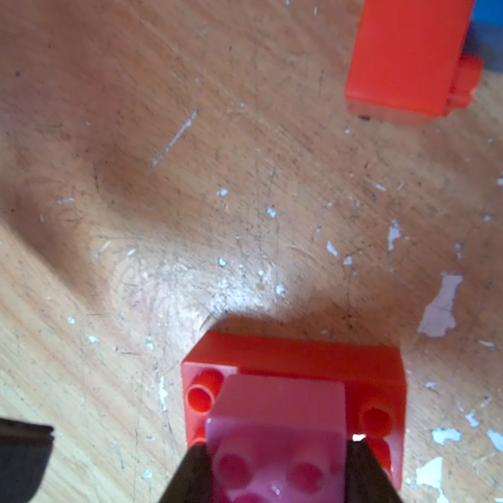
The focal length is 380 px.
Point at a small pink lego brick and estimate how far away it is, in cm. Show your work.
Position in the image: (276, 421)
Endpoints: (212, 466), (344, 473)
Size in the image = √((344 − 212)² + (473 − 466)²) = 132 px
Physical size ≈ 2.8 cm
Distance from the camera = focal length × physical size / size in the image = 380 × 2.8 / 132 = 8.1 cm
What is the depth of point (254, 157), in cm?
11.6
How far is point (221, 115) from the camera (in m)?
0.12
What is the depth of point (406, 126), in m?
0.11
